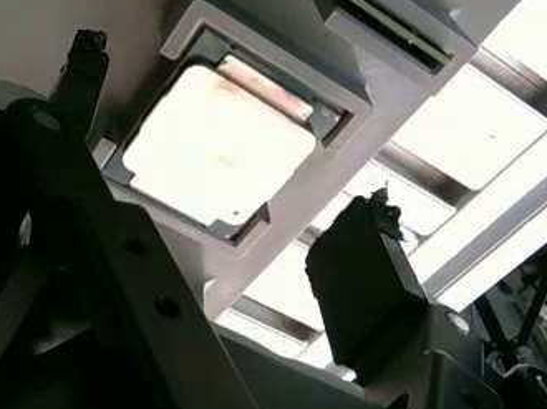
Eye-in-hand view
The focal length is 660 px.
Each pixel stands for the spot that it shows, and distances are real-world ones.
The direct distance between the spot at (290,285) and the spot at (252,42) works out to 107mm.
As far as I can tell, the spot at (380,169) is 217mm from the camera.
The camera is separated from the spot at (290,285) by 246mm.
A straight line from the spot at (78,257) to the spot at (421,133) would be 147mm long.
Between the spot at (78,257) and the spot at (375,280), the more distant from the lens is the spot at (375,280).
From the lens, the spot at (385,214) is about 150mm away.
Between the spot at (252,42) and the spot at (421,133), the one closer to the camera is the spot at (252,42).
